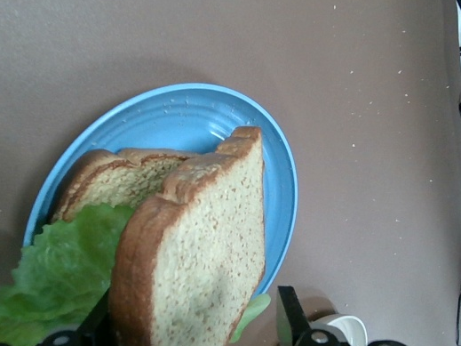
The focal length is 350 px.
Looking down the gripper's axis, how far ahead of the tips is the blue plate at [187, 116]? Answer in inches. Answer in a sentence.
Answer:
In the gripper's forward direction, the gap from the tips to the blue plate at [187, 116] measures 2.5 inches.
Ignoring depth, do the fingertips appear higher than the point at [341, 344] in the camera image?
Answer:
Yes.
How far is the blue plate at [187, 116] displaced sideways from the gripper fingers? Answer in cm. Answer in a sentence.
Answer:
Measured left/right from the fingertips, the blue plate at [187, 116] sits 1.2 centimetres to the left.
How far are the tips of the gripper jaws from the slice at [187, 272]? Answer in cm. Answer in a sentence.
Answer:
The distance separating the slice at [187, 272] from the fingertips is 3.3 centimetres.
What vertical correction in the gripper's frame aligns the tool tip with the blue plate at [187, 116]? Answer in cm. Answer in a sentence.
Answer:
The up/down offset of the blue plate at [187, 116] from the tool axis, in gripper coordinates, is 9.1 centimetres up.
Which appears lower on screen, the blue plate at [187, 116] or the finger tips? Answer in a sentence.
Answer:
The finger tips are lower in the picture.
